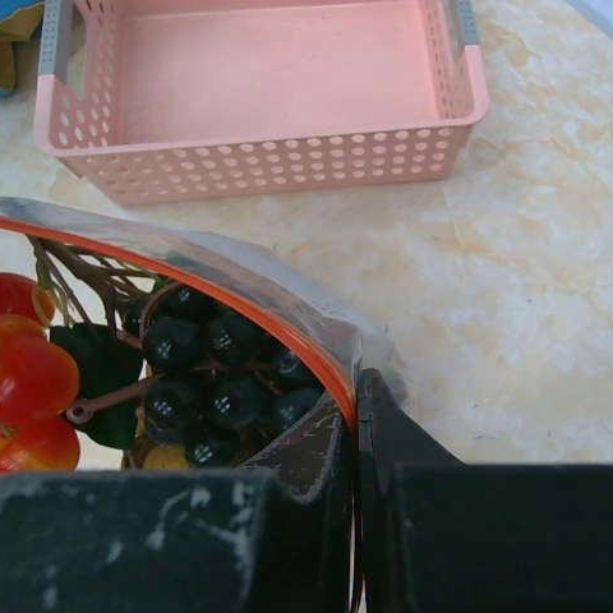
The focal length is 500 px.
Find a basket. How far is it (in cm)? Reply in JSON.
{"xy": [215, 98], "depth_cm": 42.1}
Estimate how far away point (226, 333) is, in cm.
16.4
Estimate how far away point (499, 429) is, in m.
0.35
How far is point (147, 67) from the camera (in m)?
0.43
